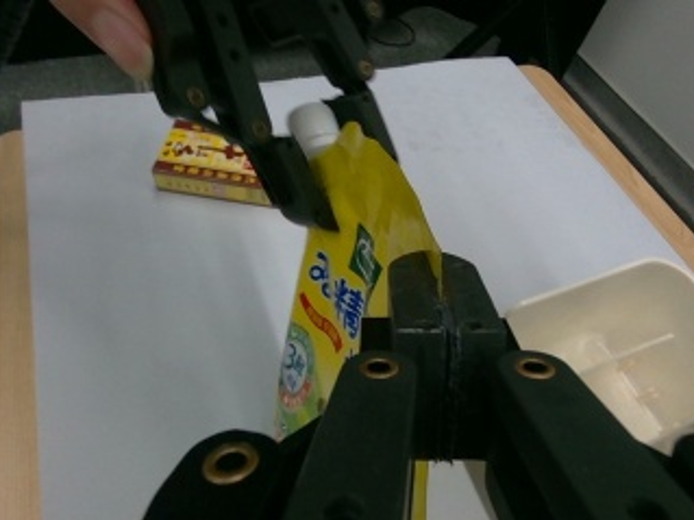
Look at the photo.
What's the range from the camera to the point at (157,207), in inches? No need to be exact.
The point at (157,207) sits about 15 in away.
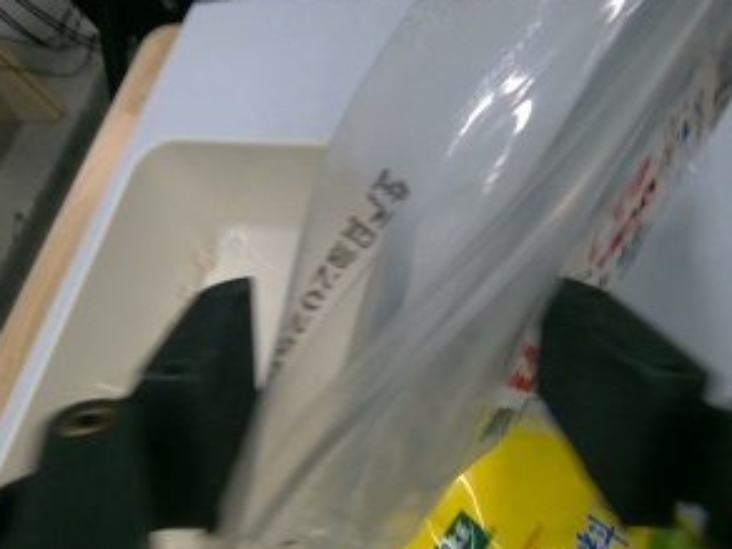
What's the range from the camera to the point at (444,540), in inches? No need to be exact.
The point at (444,540) sits about 10 in away.
